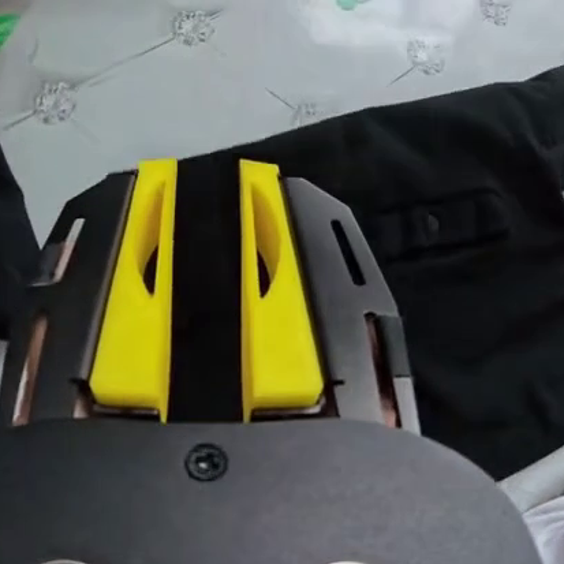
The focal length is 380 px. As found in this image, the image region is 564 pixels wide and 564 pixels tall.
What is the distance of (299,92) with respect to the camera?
0.245m

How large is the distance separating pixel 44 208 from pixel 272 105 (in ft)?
0.558

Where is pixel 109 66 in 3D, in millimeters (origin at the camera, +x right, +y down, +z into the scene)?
(-118, -145, 217)

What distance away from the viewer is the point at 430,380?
237mm

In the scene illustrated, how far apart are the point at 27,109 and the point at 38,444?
25.1 cm

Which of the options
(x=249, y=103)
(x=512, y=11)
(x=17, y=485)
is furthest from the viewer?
(x=512, y=11)

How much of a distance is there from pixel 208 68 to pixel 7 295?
0.198m

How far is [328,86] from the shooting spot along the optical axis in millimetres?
249

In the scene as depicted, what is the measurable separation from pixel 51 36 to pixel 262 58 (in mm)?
163

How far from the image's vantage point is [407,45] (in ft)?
0.856

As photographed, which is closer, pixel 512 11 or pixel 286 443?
pixel 286 443

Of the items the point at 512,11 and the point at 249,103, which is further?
the point at 512,11

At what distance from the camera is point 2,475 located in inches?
1.84

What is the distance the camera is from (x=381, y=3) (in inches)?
10.09

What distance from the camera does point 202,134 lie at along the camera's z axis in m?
0.234

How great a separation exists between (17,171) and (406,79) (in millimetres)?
294

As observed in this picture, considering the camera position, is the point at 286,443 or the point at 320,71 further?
the point at 320,71

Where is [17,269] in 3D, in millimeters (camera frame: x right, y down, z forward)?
(-150, 1, 189)

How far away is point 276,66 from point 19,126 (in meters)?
0.190

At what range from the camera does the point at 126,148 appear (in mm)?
224

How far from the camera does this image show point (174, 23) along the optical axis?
0.224 meters

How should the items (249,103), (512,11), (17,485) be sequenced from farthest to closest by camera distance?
(512,11)
(249,103)
(17,485)

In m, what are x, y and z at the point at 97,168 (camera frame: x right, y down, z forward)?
(-0.119, -0.069, 0.221)
